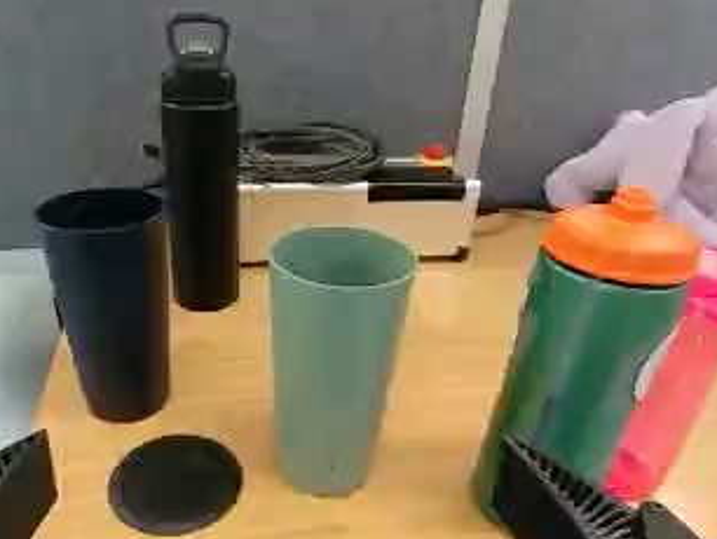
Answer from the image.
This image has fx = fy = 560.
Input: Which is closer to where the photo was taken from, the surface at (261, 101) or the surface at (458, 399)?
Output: surface at (458, 399)
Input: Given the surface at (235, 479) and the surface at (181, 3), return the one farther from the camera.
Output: surface at (181, 3)
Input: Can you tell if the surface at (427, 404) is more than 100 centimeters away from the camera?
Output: no
